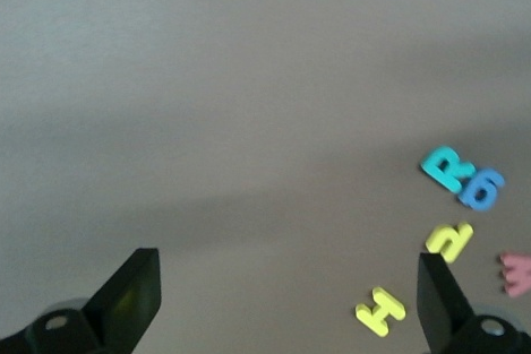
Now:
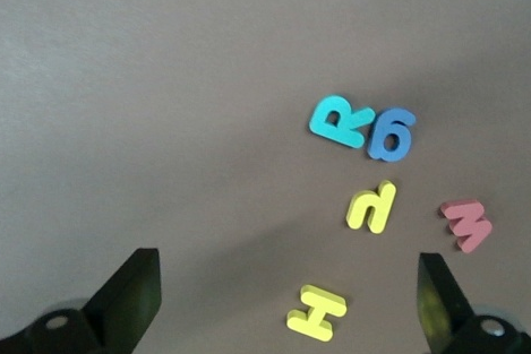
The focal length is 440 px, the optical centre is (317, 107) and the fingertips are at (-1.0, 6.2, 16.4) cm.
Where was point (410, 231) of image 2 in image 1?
[472, 267]
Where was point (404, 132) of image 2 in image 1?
[492, 190]
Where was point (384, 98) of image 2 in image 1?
[484, 160]
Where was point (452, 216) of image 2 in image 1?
[508, 264]
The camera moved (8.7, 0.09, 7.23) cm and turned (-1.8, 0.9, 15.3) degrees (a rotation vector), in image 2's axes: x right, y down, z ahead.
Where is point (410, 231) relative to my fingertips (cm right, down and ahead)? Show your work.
Same point in image 1: (472, 267)
Lens distortion: small
With the camera's turn undone = (472, 267) rotated by (1.8, -0.9, -15.3) degrees = (497, 206)
Disparity in x = 497 - 410 = 87 px
Pixels from centre = 497 - 317 = 180 px
Depth = (focal length * move right - pixels from centre * move ahead) / disparity = (440 * 8.7 - 180 * 7.23) / 87 = (3828 - 1301.4) / 87 = 2526.6 / 87 = 29.0 cm
Right of the camera = (x - centre x) * depth / focal length = (410 - 317) * 29.0 / 440 = 6.1 cm
Down from the camera = (y - centre y) * depth / focal length = (231 - 107) * 29.0 / 440 = 8.2 cm
From the fingertips = (right, down, depth) - fingertips = (6.1, 8.2, 29.0) - (-1.0, 6.2, 16.4) = (7.1, 2.0, 12.6) cm
Would closing now pinch that exact spot? no
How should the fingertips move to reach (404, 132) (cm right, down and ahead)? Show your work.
Same point in image 1: (492, 190)
Lens distortion: small
With the camera's turn undone = (492, 190) rotated by (1.8, -0.9, -15.3) degrees = (497, 128)
Disparity in x = 497 - 404 = 93 px
Pixels from centre = 497 - 317 = 180 px
Depth = (focal length * move right - pixels from centre * move ahead) / disparity = (440 * 8.7 - 180 * 7.23) / 93 = (3828 - 1301.4) / 93 = 2526.6 / 93 = 27.2 cm
Right of the camera = (x - centre x) * depth / focal length = (404 - 317) * 27.2 / 440 = 5.4 cm
Down from the camera = (y - centre y) * depth / focal length = (132 - 107) * 27.2 / 440 = 1.5 cm
From the fingertips = (right, down, depth) - fingertips = (5.4, 1.5, 27.2) - (-1.0, 6.2, 16.4) = (6.4, -4.7, 10.8) cm
Would closing now pinch that exact spot? no
